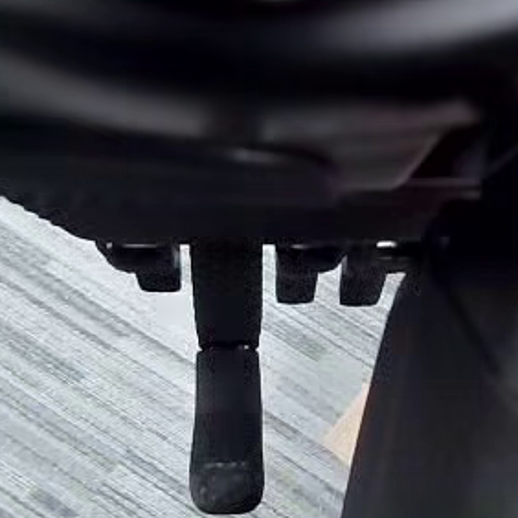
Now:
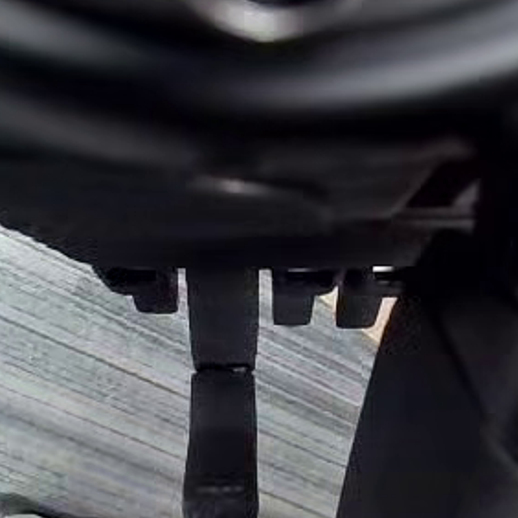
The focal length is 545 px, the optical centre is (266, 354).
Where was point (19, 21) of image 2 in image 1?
moved
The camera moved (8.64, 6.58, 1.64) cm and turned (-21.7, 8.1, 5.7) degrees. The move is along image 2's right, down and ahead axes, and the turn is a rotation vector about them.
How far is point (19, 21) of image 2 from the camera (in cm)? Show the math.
Match in image 1: it moved, so can't triangulate
Estimated depth: about 5.1 cm
